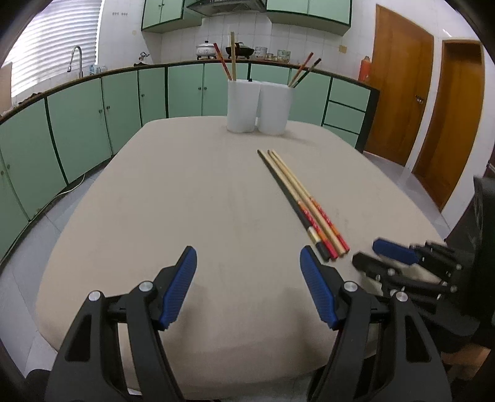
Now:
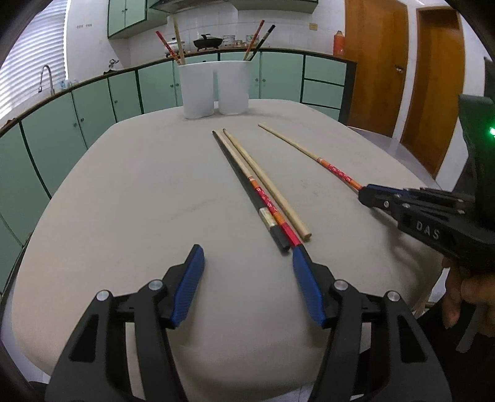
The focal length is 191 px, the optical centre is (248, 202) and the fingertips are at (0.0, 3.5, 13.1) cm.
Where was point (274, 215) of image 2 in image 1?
[319, 234]
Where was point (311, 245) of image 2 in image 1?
[343, 258]
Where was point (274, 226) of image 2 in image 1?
[319, 242]
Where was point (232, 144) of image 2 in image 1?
[278, 167]
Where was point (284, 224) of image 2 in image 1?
[326, 241]
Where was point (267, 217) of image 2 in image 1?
[314, 235]
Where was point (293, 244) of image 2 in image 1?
[332, 256]
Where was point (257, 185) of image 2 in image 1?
[304, 207]
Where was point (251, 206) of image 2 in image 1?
[300, 224]
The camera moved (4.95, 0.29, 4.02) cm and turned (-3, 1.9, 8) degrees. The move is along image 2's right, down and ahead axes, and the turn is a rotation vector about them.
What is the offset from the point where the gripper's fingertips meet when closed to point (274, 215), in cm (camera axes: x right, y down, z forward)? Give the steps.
Match in image 1: (319, 234)
Lens distortion: too large to triangulate
Estimated depth ~ 14.5 cm
Right of the camera = (x - centre x) * depth / focal length = (274 - 248) * 14.5 / 191 = 2.0 cm
Down from the camera = (y - centre y) * depth / focal length = (215 - 202) * 14.5 / 191 = 1.0 cm
From the fingertips = (right, down, depth) - fingertips = (2.0, 1.0, 14.5) - (0.0, 3.5, 13.1) = (2.0, -2.5, 1.4) cm
Between the fingers? no
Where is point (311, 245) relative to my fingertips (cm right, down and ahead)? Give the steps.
Match in image 1: (343, 258)
Lens distortion: too large to triangulate
Estimated depth ~ 13.1 cm
Right of the camera ~ 4.6 cm
Down from the camera ~ 3.1 cm
From the fingertips = (right, down, depth) - fingertips = (4.6, 3.1, 13.1) - (0.0, 3.5, 13.1) = (4.6, -0.4, 0.0) cm
Between the fingers? maybe
